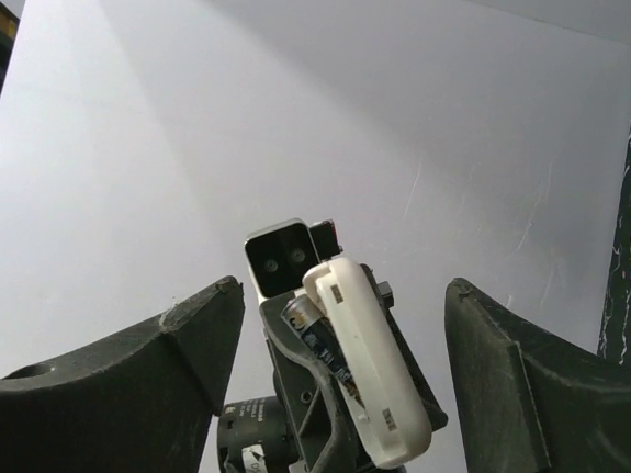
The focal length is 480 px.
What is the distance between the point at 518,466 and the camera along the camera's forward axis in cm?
7.8

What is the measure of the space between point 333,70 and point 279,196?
0.21 m

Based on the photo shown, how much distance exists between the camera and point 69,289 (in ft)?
2.32

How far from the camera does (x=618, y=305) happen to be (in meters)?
0.65

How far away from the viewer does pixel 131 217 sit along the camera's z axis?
716 millimetres

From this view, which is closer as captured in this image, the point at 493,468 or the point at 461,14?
the point at 493,468

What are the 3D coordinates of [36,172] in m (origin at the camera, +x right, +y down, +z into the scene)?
(-0.396, -0.092, 0.720)

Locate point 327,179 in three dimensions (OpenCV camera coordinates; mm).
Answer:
(20, -86, 718)

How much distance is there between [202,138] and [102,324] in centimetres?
30.0

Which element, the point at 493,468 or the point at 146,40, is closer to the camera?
the point at 493,468

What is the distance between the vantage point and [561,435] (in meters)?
0.06

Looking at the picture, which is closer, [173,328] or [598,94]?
[173,328]

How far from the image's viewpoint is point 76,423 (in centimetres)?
6.6

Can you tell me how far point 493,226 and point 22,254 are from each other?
0.69 m

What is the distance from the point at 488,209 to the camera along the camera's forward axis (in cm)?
71.4

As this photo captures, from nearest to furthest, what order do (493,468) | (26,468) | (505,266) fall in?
(26,468) < (493,468) < (505,266)

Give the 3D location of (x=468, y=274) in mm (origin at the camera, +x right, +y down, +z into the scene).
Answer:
(234, 59, 708)

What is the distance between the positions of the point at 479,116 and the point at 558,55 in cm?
17.4

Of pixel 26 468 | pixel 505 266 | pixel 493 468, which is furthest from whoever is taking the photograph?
pixel 505 266

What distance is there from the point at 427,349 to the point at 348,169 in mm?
295

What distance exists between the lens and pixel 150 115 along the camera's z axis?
2.383 feet

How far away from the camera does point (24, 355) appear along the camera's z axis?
70.0cm
